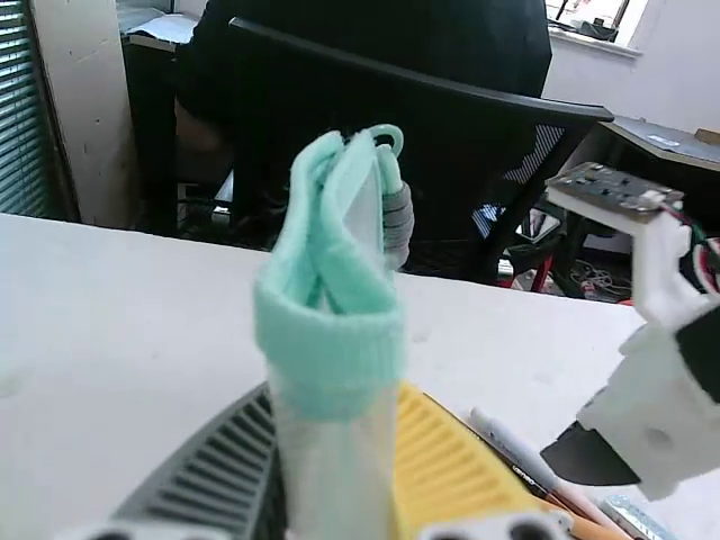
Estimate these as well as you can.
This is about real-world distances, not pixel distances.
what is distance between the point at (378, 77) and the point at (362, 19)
My estimate is 12.4 cm.
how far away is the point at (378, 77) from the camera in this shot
Depth: 55.9 cm.
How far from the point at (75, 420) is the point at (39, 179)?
Roughly 77.5 cm.
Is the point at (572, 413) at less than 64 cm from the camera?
Yep.
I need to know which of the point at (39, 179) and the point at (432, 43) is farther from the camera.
The point at (39, 179), by depth.
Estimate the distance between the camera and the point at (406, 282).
The camera is 49.2 cm from the point at (406, 282).
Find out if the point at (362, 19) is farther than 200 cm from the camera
Nope.
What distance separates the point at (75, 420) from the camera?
I'd estimate 29.2 cm.
